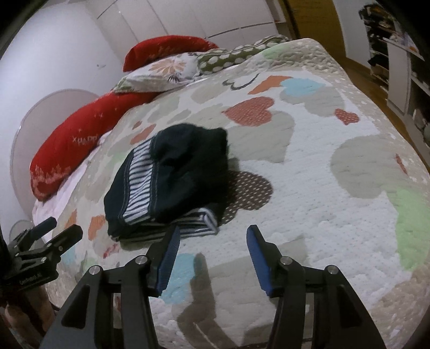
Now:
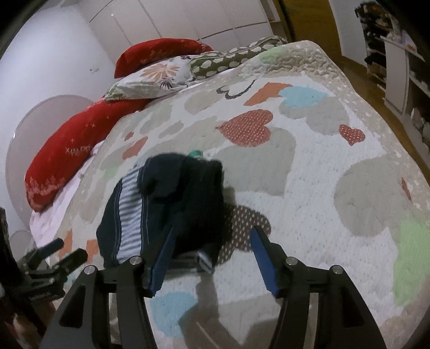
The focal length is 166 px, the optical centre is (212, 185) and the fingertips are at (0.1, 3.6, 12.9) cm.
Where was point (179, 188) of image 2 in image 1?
[189, 152]
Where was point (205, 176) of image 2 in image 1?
[212, 140]
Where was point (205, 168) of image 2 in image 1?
[212, 134]
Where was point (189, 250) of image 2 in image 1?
[195, 207]
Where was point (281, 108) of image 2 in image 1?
[281, 96]
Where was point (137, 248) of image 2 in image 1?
[145, 205]
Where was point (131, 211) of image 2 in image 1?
[141, 175]
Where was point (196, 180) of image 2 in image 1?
[204, 144]
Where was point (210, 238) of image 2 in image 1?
[215, 198]
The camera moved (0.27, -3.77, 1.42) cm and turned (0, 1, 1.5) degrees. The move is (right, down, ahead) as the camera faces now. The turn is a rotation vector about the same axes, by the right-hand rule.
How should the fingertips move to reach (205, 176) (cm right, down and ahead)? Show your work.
Same point in image 1: (212, 140)
Lens distortion: small
Corrected for the turn = (212, 140) rotated by (0, -1, -1.5) degrees = (208, 140)
Shift in y = 140 - 176 = -36 px
Pixels from centre = 140 - 185 = -45 px
Depth = (focal length × move down - pixels from centre × move ahead) / shift = (166 × (-3.77) - (-45) × 1.42) / (-36) = (-625.82 - (-63.9)) / (-36) = -561.92 / (-36) = 15.6 cm
Right of the camera = (x - centre x) × depth / focal length = (205 - 212) × 15.6 / 166 = -0.7 cm
Down from the camera = (y - centre y) × depth / focal length = (176 - 185) × 15.6 / 166 = -0.8 cm
From the fingertips = (right, down, depth) - fingertips = (-0.7, -0.8, 15.6) - (0.1, 3.6, 12.9) = (-0.8, -4.4, 2.7) cm
Would closing now pinch that exact spot? no
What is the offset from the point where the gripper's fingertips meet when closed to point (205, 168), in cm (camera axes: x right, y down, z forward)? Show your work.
Same point in image 1: (212, 134)
Lens distortion: too large to triangulate
Estimated depth ≈ 15.0 cm
Right of the camera = (x - centre x) × depth / focal length = (205 - 212) × 15.0 / 166 = -0.6 cm
Down from the camera = (y - centre y) × depth / focal length = (168 - 185) × 15.0 / 166 = -1.5 cm
From the fingertips = (right, down, depth) - fingertips = (-0.6, -1.5, 15.0) - (0.1, 3.6, 12.9) = (-0.7, -5.1, 2.1) cm
Would closing now pinch that exact spot? no
